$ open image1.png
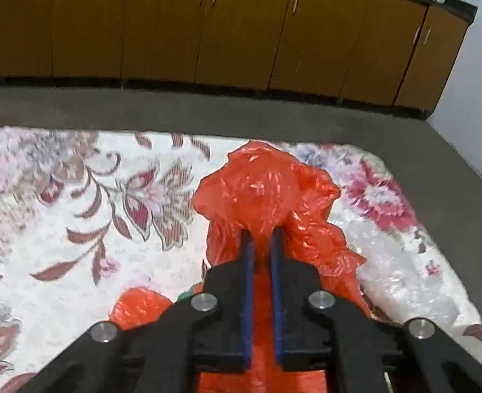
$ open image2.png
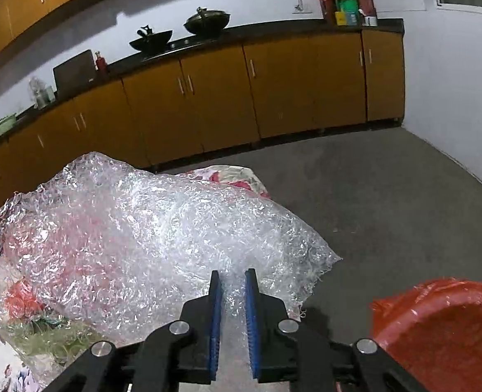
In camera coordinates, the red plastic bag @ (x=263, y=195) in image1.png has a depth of 12.9 cm.
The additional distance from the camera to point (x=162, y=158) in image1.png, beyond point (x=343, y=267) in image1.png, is 21.1 cm.
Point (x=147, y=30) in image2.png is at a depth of 136.6 cm.
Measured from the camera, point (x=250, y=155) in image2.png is 162.6 cm away.
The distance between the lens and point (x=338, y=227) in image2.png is 97.0 cm.
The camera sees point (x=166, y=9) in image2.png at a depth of 152.7 cm.
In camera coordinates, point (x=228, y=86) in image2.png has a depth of 144.0 cm.
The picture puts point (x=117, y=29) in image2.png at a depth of 154.2 cm.
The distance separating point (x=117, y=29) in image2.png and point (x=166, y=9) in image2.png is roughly 42.2 cm.
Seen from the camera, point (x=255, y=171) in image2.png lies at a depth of 145.4 cm.
